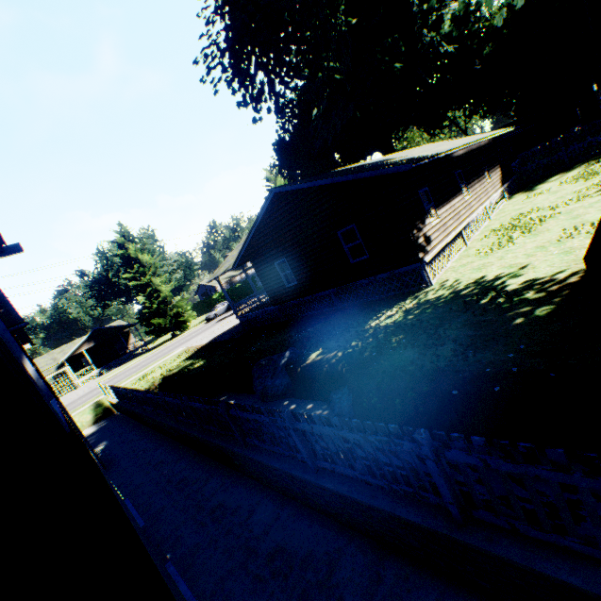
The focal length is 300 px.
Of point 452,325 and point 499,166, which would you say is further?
point 499,166

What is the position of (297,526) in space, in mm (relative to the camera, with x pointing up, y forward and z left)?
(-4315, 5741, 53)

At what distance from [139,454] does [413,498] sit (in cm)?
1268

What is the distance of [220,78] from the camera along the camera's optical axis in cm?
985

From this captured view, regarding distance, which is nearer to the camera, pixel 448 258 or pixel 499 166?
pixel 448 258

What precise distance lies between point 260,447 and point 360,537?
8.82ft

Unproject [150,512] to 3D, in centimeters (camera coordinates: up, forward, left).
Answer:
(-593, 842, 419)

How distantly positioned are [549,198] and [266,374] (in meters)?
17.7

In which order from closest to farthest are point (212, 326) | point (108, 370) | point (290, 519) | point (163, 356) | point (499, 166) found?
point (290, 519) < point (499, 166) < point (163, 356) < point (212, 326) < point (108, 370)

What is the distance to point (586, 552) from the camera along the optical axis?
2.62 m

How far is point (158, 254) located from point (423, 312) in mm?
65039

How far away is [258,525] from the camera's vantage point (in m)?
6.21

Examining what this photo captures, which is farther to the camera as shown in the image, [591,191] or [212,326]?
[212,326]

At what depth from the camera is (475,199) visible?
1731 centimetres

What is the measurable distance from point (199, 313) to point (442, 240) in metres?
67.8

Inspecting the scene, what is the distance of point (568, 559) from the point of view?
2.76 metres

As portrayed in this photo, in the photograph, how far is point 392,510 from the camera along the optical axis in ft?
13.4

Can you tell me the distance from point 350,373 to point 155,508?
6.71 metres

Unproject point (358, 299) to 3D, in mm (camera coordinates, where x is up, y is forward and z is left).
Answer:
(38, 14730, -2858)

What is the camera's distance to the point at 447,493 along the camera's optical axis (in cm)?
336

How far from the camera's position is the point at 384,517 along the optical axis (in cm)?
430

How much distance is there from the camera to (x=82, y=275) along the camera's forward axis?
60305 mm

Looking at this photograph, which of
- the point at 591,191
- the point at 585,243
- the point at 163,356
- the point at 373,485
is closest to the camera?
the point at 373,485
